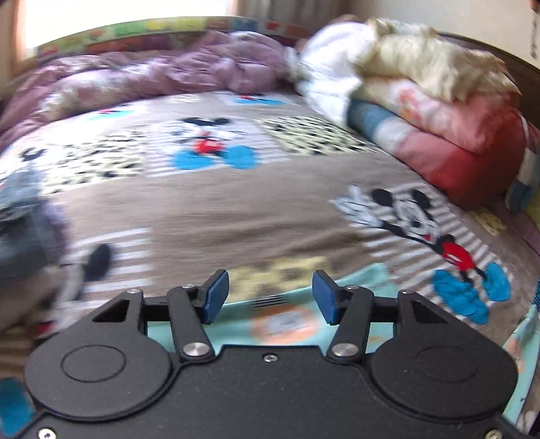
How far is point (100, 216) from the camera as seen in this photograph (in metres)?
0.33

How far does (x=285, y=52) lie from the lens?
109.1cm

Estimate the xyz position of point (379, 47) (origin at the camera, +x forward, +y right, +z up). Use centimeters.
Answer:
(58.7, 33.2, 52.0)

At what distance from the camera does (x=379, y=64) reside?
61.0 cm

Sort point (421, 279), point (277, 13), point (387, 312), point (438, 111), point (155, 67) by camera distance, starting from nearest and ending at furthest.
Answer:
1. point (387, 312)
2. point (421, 279)
3. point (438, 111)
4. point (155, 67)
5. point (277, 13)

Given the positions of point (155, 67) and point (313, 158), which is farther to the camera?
point (155, 67)

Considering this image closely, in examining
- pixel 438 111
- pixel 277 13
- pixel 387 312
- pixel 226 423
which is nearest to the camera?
pixel 226 423

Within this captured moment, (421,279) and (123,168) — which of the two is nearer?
(421,279)

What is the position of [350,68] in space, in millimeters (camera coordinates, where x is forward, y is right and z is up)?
(682, 258, 480)

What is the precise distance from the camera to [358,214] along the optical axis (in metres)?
0.41

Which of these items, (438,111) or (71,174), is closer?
(71,174)

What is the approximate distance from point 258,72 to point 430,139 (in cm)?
81.0

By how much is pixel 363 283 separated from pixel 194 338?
26.2cm

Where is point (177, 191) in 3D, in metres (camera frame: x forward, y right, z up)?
(0.401, -0.156, 0.042)

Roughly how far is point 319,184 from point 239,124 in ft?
1.14

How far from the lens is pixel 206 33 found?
3.541 feet

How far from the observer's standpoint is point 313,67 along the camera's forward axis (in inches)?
35.35

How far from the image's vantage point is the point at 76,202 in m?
0.35

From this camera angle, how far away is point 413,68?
50.3cm

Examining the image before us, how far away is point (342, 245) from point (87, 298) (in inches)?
13.48

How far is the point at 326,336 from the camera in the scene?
23.1 cm

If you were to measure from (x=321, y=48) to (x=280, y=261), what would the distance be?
980mm

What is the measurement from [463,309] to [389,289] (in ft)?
0.46
